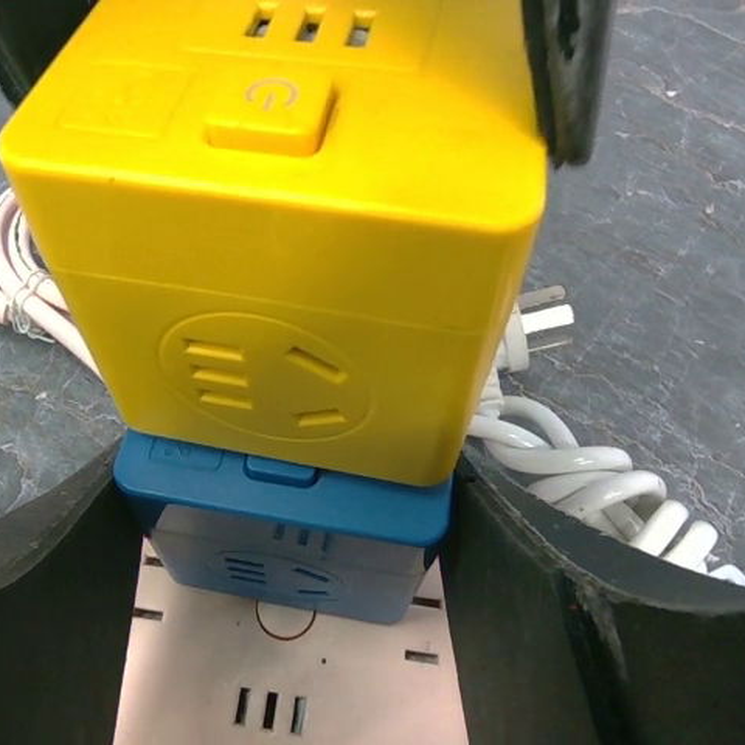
Input: From fingertips to the yellow cube at x=275, y=155, what's the distance?
Output: 8.9cm.
Input: Checking: how far is the white power strip at x=353, y=683 from my camera right now?
Output: 15.2cm.
Input: what's the side-to-side gap from the fingers to the white power strip at x=353, y=683
Output: 1.4cm to the right.
Input: Is 5cm more than the distance from the fingertips to the blue cube socket at x=275, y=531? Answer yes or no.
Output: Yes.
